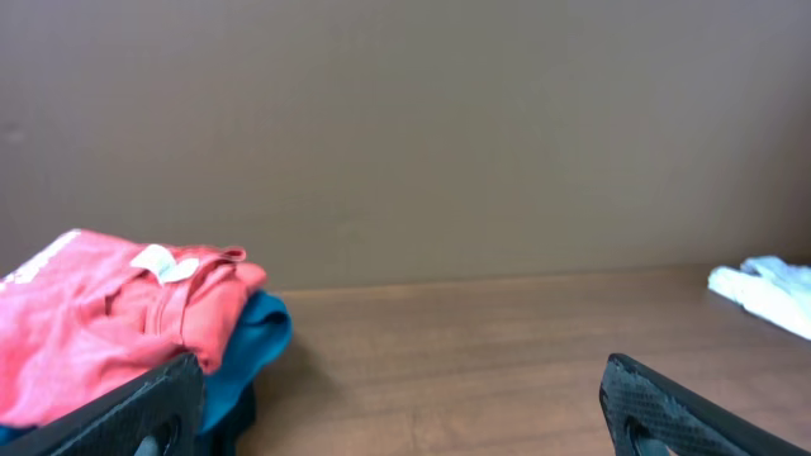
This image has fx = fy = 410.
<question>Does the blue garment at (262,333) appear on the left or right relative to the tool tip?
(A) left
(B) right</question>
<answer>(A) left</answer>
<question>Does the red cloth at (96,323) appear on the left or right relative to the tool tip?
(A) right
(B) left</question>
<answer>(B) left</answer>
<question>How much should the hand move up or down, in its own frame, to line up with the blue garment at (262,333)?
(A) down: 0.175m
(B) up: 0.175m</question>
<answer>(A) down: 0.175m</answer>
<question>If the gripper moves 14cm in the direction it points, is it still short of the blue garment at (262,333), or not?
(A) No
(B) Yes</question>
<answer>(B) Yes</answer>
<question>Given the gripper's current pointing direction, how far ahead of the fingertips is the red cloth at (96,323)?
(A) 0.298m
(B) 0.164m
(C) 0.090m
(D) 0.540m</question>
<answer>(B) 0.164m</answer>
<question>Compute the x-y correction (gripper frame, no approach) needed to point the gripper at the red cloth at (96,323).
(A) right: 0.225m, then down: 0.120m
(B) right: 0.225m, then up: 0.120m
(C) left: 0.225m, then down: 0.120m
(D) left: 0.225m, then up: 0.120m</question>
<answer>(C) left: 0.225m, then down: 0.120m</answer>
